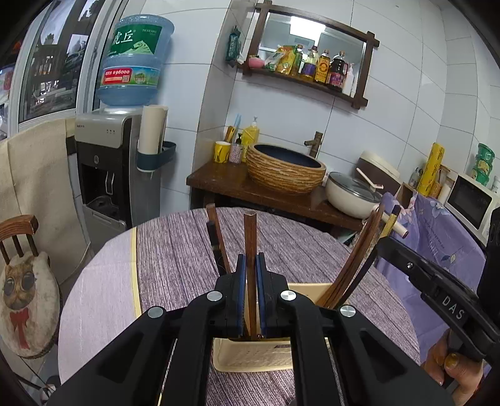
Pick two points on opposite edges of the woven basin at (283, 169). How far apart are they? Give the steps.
True span ≈ 34.7 cm
Opposite edges: (246, 157), (321, 182)
Span in the image = √((321 − 246)² + (182 − 157)²) = 79 px
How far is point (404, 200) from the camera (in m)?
1.02
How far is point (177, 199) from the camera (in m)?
0.90
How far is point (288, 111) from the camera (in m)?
0.99
